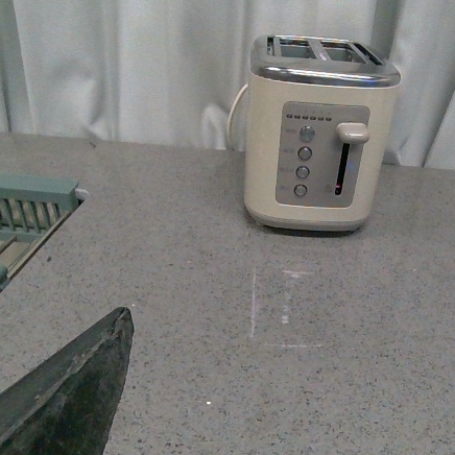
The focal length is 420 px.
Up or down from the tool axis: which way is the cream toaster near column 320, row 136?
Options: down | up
down

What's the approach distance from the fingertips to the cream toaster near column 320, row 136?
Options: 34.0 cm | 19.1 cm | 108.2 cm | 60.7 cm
34.0 cm

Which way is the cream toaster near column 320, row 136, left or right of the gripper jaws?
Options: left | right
right

